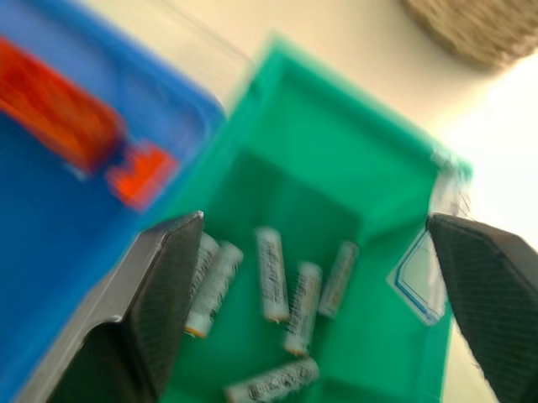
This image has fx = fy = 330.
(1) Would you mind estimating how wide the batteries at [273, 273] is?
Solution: about 1.5 centimeters
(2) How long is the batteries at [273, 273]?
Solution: about 5.6 centimeters
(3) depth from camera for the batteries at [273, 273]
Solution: about 19.4 centimeters
